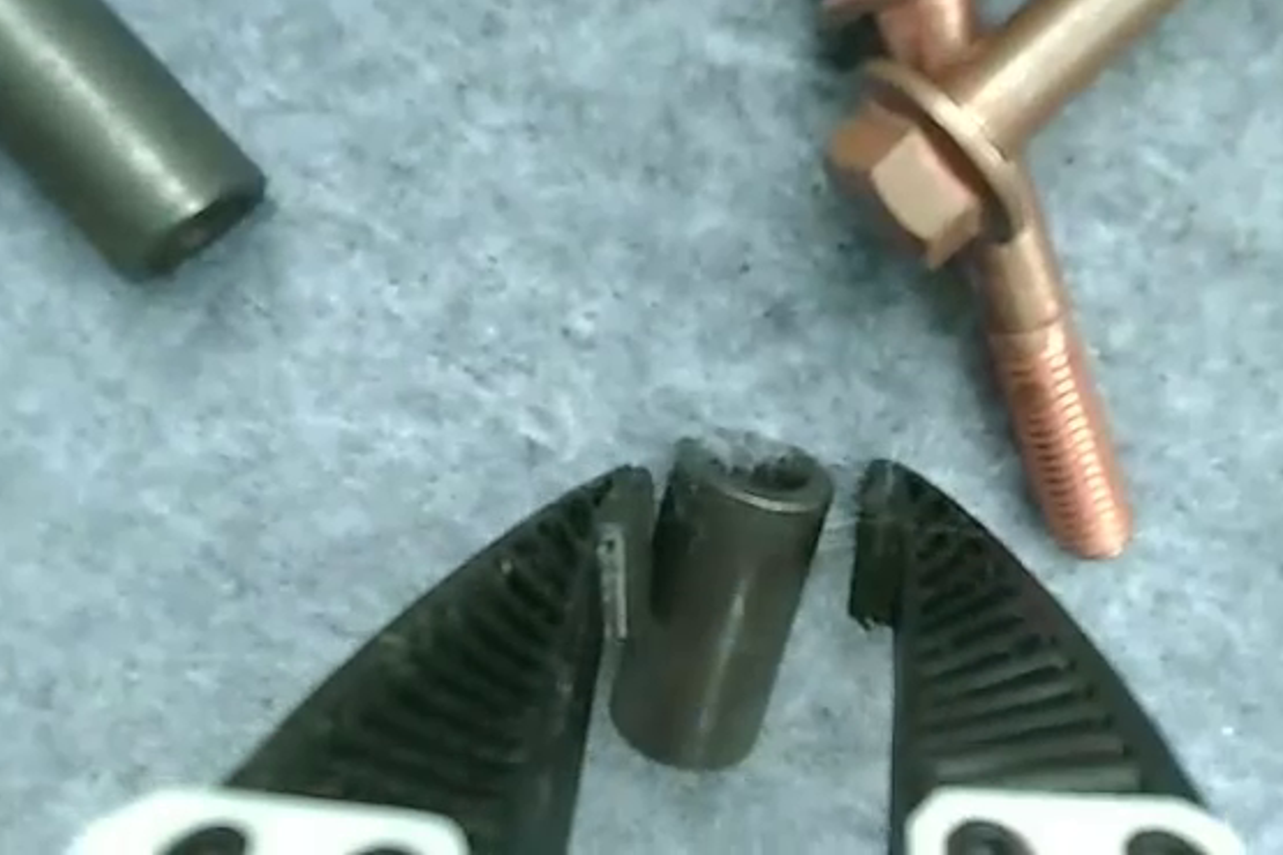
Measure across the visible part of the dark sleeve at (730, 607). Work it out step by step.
True size: about 1.7 cm
Edges: (648, 583), (792, 626)
Size in pixels = sqrt((792 - 648)^2 + (626 - 583)^2) = 150 px
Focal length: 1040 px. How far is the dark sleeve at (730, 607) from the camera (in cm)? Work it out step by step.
Depth = focal length * true size / size in pixels = 1040 * 1.7 / 150 = 11.8 cm
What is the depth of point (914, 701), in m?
0.087
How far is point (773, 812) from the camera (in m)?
0.135
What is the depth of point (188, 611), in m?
0.131
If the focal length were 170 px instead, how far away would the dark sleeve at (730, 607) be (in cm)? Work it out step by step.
Depth = focal length * true size / size in pixels = 170 * 1.7 / 150 = 1.9 cm
